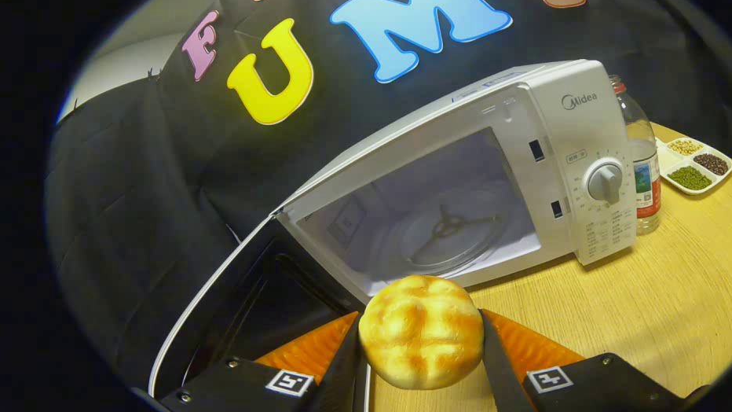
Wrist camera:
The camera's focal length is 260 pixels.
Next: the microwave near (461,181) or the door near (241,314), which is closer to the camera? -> door
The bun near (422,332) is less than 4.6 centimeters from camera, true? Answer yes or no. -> no
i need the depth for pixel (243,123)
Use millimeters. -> 722
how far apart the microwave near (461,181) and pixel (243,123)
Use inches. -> 26.8
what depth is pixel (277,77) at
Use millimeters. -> 616
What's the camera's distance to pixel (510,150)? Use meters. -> 0.196
